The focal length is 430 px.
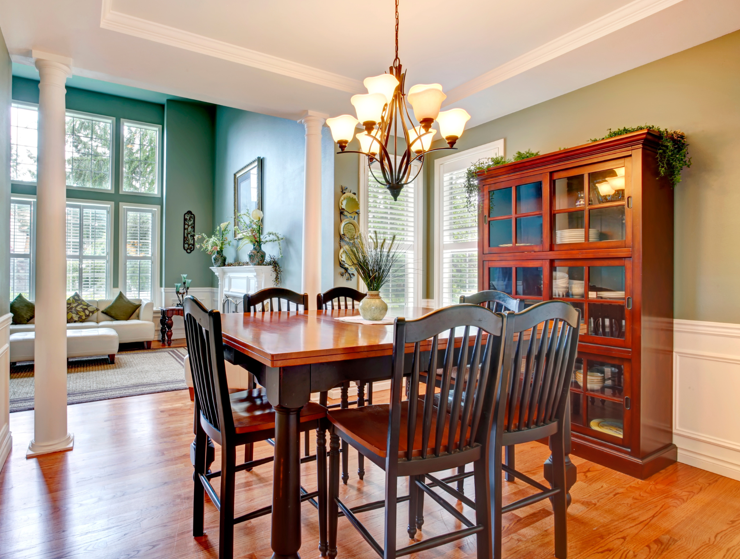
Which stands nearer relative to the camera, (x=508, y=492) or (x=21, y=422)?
(x=508, y=492)

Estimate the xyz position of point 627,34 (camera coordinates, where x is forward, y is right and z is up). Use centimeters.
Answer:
(251, 149, 142)

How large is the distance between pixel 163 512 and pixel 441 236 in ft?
10.6

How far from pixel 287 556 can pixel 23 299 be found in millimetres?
6112

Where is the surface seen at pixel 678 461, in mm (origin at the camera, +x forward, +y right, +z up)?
(2625, 1863, -1102)

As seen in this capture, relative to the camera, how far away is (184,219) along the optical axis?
7.39 meters

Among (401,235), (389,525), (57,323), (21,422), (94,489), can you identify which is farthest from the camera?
(401,235)

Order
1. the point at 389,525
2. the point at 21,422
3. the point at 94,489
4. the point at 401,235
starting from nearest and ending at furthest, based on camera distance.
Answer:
the point at 389,525 < the point at 94,489 < the point at 21,422 < the point at 401,235

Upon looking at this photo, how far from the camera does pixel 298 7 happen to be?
2.45 m

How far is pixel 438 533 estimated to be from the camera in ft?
6.14

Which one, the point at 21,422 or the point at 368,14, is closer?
the point at 368,14

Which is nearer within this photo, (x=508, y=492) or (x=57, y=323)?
(x=508, y=492)

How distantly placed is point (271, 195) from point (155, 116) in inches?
142

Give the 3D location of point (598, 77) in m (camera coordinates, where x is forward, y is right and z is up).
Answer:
(3.02, 1.60, 1.41)

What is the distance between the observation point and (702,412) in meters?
2.53

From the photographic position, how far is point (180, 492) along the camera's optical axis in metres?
2.19

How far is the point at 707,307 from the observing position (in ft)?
8.32

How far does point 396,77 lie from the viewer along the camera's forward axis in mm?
2222

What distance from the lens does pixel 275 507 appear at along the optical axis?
1452 mm

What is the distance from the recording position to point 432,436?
4.90ft

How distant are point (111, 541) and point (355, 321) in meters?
1.39

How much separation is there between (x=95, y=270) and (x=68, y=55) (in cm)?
514

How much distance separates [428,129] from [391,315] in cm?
105
